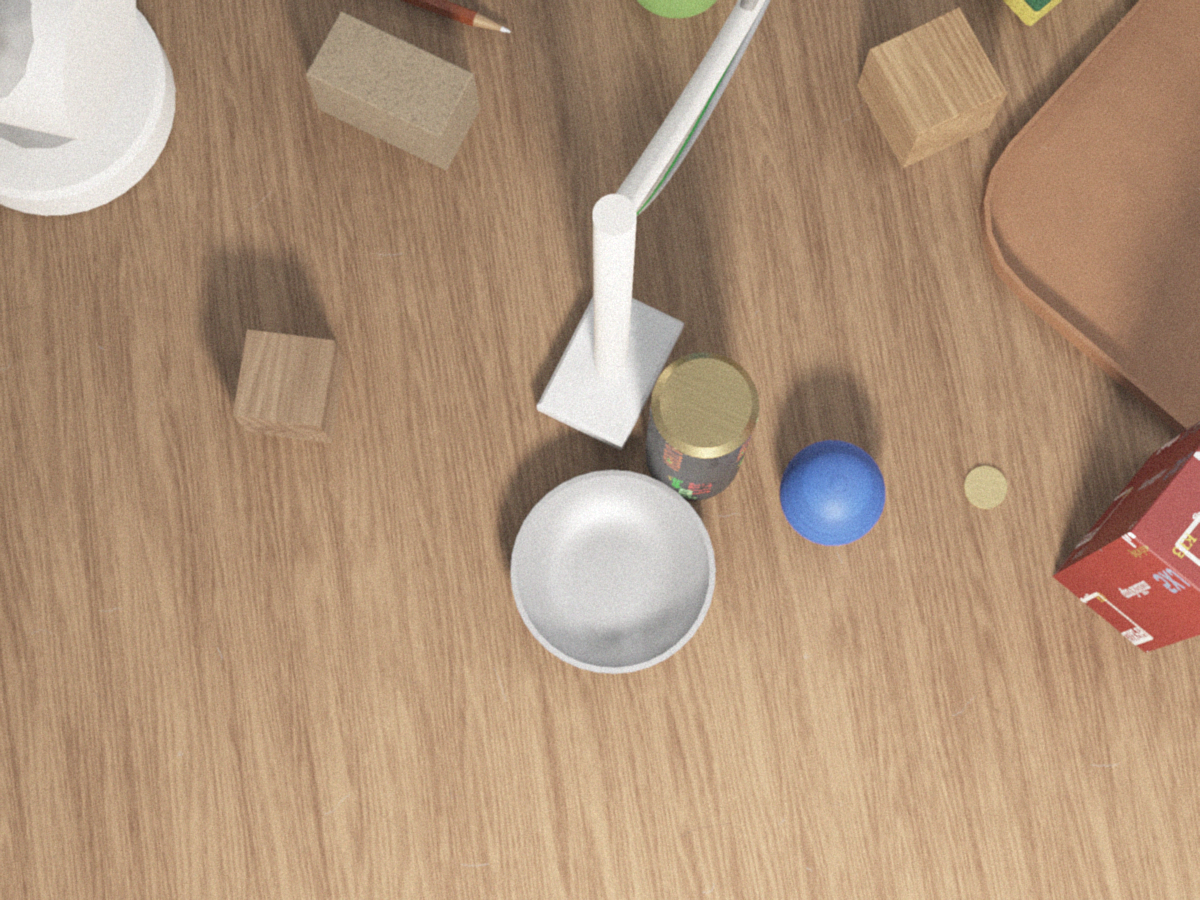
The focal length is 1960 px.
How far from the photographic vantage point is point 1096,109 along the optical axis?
1.123m

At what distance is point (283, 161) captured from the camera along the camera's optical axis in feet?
3.675

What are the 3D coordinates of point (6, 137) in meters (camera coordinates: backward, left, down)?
(-1.078, 0.326, -0.172)

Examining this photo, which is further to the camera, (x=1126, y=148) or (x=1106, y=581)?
(x=1126, y=148)

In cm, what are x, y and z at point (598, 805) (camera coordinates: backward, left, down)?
(-105.1, 0.1, 19.0)

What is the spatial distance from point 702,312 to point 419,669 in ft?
0.832

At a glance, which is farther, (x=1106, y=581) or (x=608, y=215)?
(x=1106, y=581)

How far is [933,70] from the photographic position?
107.2 centimetres

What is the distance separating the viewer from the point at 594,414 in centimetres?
107.7

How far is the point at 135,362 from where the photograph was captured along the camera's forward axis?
1.098 meters

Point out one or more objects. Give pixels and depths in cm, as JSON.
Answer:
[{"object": "block", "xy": [931, 87], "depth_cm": 107.0}, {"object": "box", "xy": [394, 90], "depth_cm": 106.9}]

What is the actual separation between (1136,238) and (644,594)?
1.130ft

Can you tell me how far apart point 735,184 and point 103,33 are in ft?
1.166

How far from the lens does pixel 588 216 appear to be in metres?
1.114

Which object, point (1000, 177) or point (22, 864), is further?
point (1000, 177)

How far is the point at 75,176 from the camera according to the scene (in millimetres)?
1082

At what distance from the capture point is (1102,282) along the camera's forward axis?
110.4 centimetres

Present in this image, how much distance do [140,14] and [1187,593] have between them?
645mm
